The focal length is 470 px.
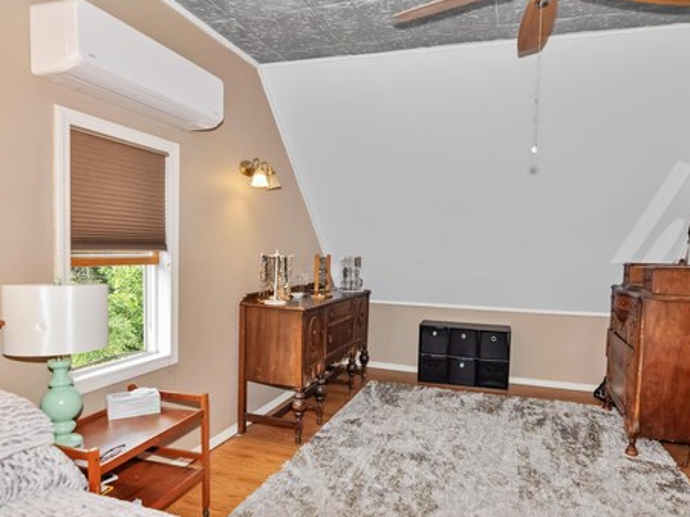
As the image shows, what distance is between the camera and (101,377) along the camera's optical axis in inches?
93.5

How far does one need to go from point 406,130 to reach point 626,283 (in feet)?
7.20

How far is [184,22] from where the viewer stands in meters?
2.90

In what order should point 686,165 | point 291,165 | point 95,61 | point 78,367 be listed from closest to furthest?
point 95,61 → point 78,367 → point 686,165 → point 291,165

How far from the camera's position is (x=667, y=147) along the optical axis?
3.34m

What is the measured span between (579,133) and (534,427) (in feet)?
7.39

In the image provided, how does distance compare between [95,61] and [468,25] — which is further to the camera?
[468,25]

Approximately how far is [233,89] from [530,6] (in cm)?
217

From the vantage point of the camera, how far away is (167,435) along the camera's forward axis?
84.7 inches

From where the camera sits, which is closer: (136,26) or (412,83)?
(136,26)

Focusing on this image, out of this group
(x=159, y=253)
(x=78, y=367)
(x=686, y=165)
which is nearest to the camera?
(x=78, y=367)

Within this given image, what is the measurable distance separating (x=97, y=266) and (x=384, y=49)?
2320 millimetres

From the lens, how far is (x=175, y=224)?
2.86m

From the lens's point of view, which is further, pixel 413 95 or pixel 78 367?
pixel 413 95

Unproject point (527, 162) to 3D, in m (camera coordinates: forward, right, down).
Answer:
(3.69, 1.46, -0.76)

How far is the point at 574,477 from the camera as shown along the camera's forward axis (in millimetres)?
2701

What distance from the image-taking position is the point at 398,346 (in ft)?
17.1

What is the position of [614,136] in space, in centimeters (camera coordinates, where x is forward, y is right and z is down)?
(337, 198, -89)

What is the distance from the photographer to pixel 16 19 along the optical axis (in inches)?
79.0

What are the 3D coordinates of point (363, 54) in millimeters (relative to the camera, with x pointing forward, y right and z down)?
(3399, 140, -1457)

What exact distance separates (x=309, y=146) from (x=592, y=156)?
230cm

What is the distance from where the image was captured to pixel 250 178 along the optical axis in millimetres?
3557

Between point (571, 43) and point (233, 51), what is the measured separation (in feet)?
7.45
